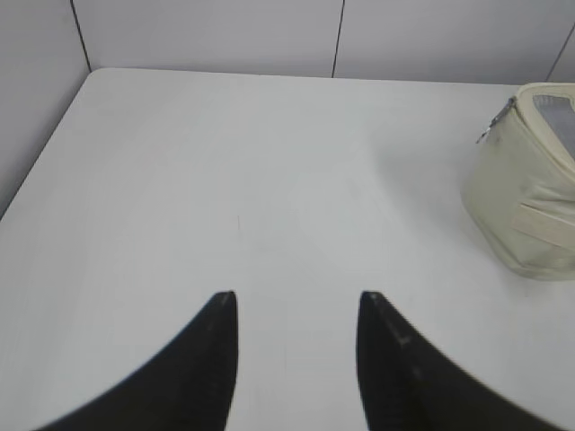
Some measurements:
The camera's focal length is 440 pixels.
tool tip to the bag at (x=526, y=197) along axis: 22.4 centimeters
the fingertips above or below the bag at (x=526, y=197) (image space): below
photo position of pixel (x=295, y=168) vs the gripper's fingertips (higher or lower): higher
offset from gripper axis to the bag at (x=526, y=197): right 17.9 centimeters; down 4.4 centimeters
